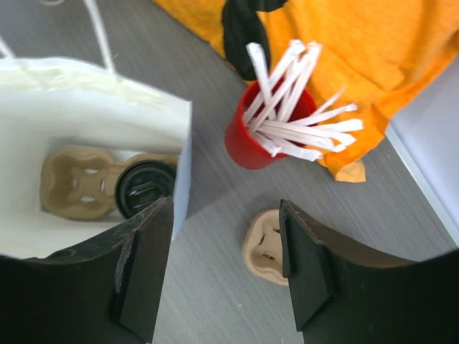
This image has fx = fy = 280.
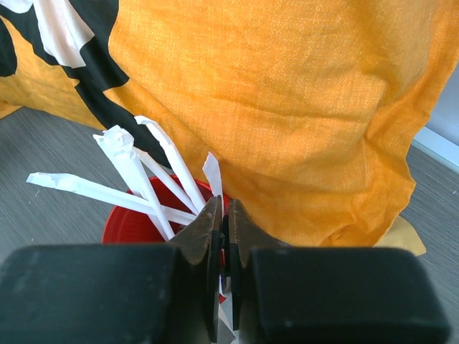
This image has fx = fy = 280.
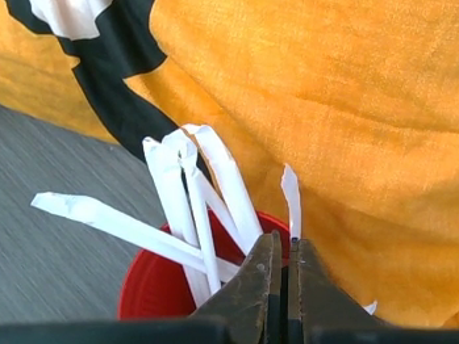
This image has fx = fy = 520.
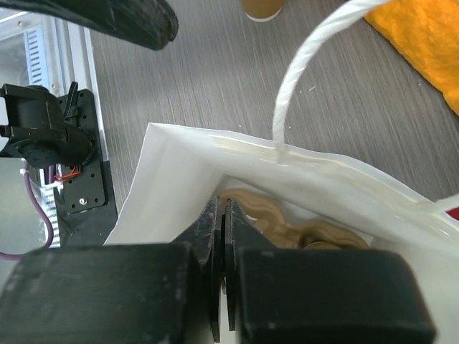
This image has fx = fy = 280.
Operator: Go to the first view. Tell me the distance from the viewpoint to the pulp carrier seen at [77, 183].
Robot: 17.7 inches.
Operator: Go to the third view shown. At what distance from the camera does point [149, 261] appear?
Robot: Looks like 10.8 inches.
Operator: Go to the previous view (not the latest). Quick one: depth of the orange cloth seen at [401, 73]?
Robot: Roughly 9.0 inches from the viewpoint.
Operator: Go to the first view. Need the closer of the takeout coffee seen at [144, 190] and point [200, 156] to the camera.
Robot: The takeout coffee seen at [144, 190].
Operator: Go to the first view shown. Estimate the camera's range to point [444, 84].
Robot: It's roughly 17.5 inches from the lens.
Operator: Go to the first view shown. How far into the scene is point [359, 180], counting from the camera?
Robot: It's about 20.5 inches away.
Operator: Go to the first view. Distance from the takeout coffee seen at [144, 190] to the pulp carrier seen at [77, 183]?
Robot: Around 6.8 inches, point to point.
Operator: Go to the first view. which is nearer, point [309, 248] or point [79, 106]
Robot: Point [309, 248] is closer.
